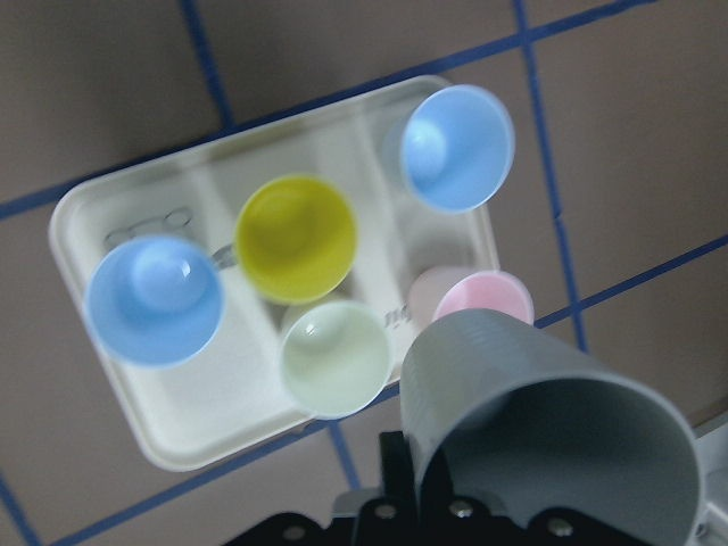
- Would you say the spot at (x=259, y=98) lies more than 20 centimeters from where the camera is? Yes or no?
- Yes
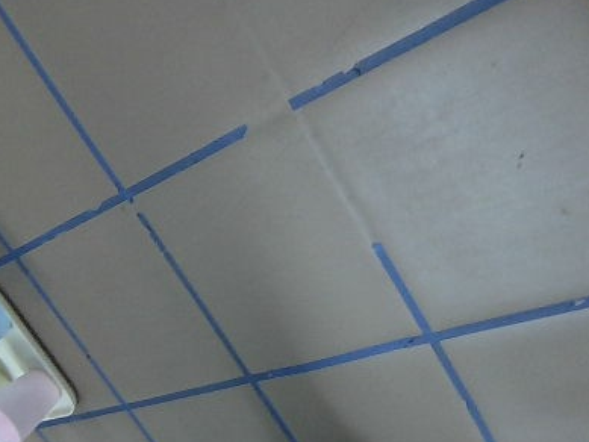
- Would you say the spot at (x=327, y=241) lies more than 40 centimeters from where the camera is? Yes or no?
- Yes
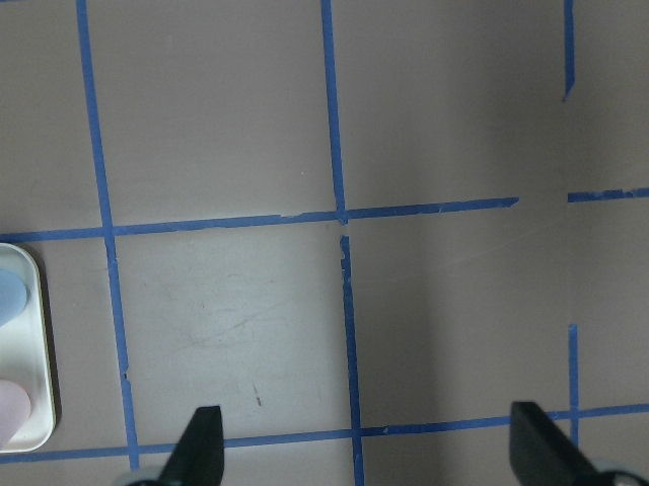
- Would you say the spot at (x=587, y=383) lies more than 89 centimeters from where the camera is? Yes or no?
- No
